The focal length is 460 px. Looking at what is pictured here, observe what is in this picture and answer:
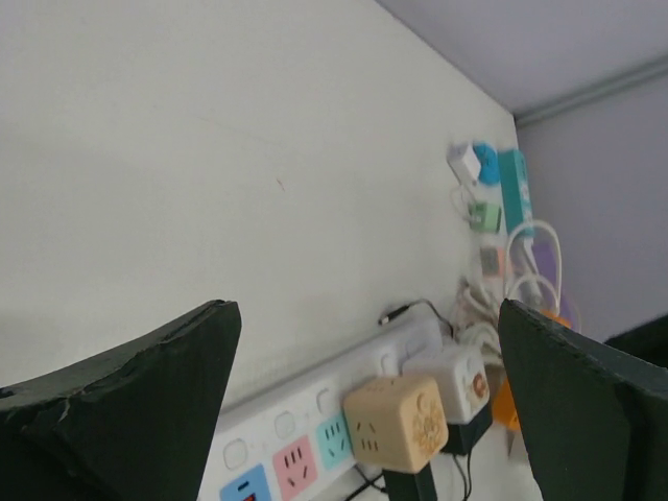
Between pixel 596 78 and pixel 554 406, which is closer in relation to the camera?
pixel 554 406

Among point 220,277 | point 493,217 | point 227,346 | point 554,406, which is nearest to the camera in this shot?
point 554,406

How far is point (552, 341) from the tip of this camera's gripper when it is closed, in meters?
0.065

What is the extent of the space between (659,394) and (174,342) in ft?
0.322

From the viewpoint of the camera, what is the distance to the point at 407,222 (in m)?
0.560

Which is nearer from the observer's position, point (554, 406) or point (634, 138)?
point (554, 406)

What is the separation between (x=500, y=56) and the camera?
73.7cm

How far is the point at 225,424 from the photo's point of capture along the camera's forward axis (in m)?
0.320

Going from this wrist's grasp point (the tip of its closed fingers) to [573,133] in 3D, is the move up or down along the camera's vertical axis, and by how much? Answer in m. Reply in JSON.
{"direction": "up", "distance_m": 0.246}

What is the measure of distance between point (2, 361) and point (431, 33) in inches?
25.65

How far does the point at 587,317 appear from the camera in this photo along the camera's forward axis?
2.741 feet

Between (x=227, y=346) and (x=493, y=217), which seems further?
(x=493, y=217)

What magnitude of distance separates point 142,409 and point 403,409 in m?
0.282

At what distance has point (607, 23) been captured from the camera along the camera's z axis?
69.5cm

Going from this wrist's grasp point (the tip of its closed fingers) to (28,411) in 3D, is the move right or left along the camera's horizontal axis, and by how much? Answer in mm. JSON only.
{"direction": "left", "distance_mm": 48}

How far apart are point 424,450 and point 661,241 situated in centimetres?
65.4

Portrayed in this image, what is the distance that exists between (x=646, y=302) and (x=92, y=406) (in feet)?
2.948

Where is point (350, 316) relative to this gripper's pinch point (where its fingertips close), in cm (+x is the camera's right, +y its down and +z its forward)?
(0.7, 4.5, 29.6)

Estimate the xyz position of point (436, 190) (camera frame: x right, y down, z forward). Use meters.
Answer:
(0.137, -0.083, 0.628)

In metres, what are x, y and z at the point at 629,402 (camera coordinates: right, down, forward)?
(0.048, 0.025, 0.070)

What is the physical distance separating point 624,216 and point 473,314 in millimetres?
432

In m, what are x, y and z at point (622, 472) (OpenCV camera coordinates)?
(0.047, 0.037, 0.071)

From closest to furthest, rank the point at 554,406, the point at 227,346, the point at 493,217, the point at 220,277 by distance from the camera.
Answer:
1. the point at 554,406
2. the point at 227,346
3. the point at 220,277
4. the point at 493,217

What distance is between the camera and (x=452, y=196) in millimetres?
649

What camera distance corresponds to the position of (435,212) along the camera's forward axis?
607 millimetres

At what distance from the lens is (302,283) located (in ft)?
1.381

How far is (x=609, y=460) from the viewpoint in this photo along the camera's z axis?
0.076m
